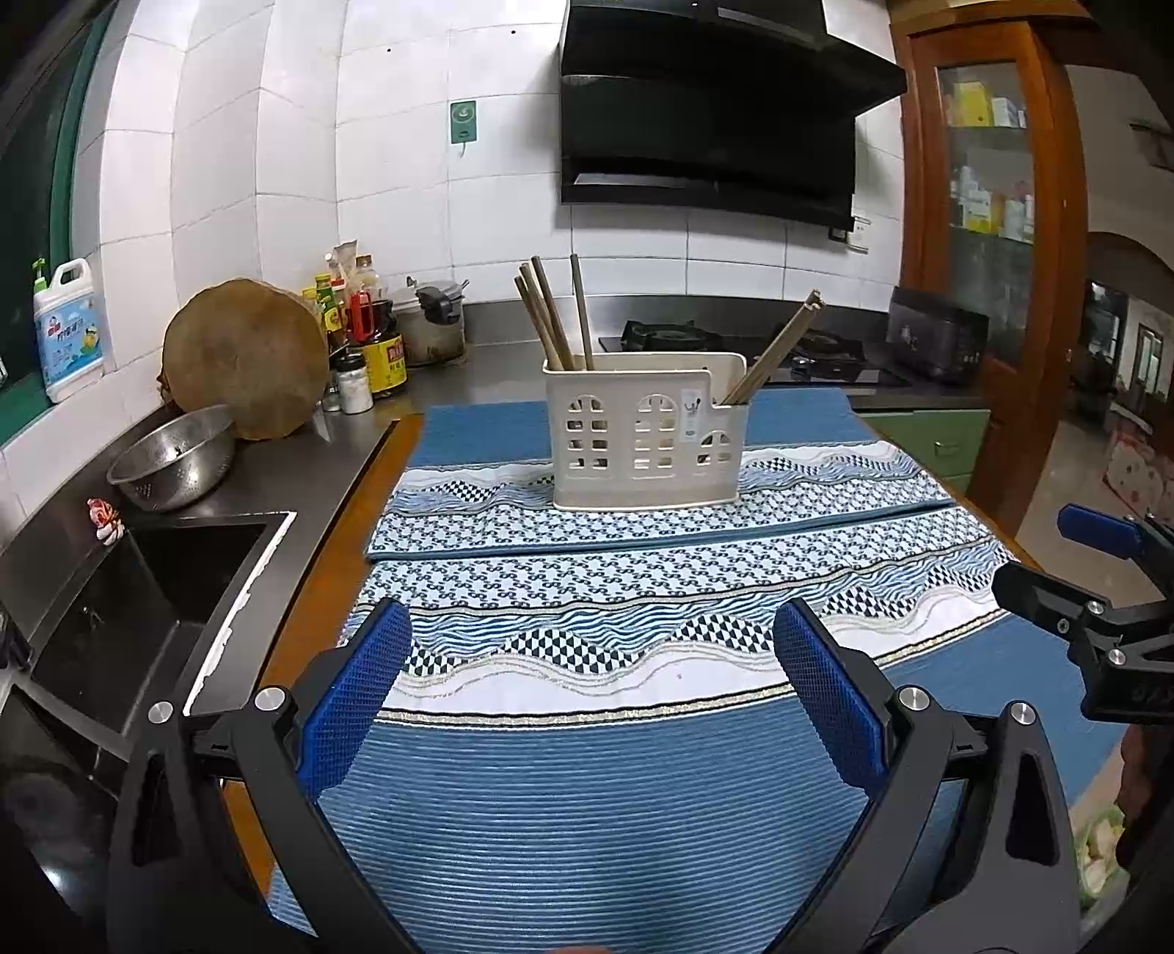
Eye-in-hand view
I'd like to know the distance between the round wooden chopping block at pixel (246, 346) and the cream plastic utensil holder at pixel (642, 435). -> 69.1 centimeters
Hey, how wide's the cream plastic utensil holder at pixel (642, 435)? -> 18.6 centimeters
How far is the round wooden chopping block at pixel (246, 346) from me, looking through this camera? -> 58.9 centimeters
